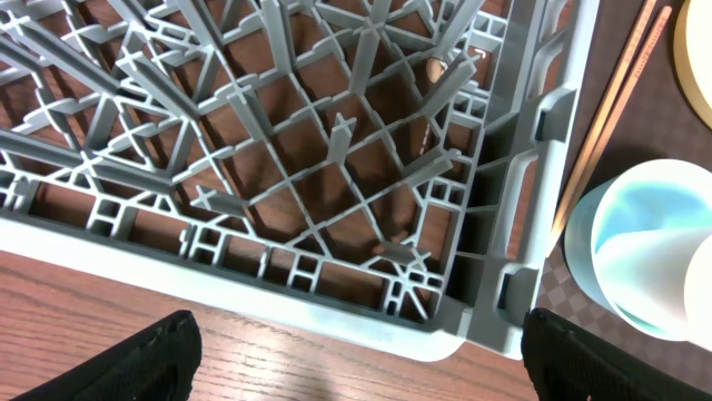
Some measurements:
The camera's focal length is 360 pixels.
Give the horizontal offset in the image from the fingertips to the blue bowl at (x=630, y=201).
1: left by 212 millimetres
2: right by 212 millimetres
2
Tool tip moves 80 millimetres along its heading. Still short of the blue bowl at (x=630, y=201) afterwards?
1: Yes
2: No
1
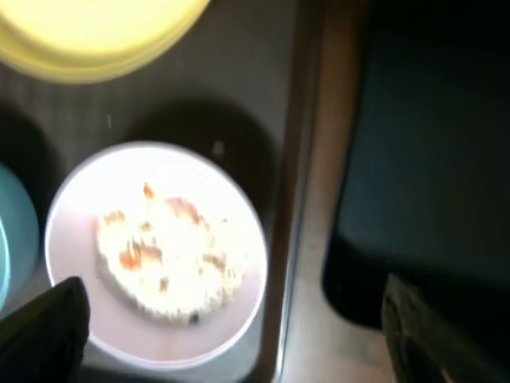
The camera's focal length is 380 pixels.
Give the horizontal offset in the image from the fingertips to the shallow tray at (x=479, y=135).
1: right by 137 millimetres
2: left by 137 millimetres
1
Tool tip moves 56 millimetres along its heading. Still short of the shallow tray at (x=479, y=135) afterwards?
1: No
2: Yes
2
